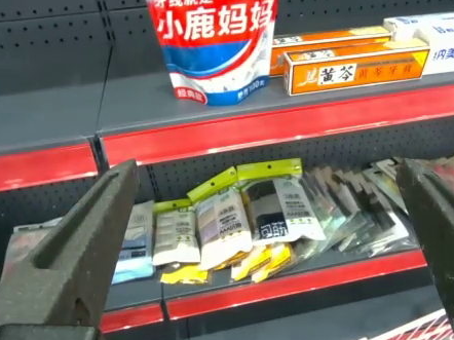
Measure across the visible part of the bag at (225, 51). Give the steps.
Actual size ≈ 12.8 cm
Edge pixels: (162, 51), (270, 51)
Size in the image = 270 - 162 = 108 px
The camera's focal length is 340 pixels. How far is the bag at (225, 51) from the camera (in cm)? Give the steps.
Depth = focal length × actual size / size in the image = 340 × 12.8 / 108 = 40.3 cm
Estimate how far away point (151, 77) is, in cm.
49.6
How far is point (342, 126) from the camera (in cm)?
42.9
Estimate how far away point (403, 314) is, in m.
0.995
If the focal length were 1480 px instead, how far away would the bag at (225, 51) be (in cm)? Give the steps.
Depth = focal length × actual size / size in the image = 1480 × 12.8 / 108 = 175.4 cm
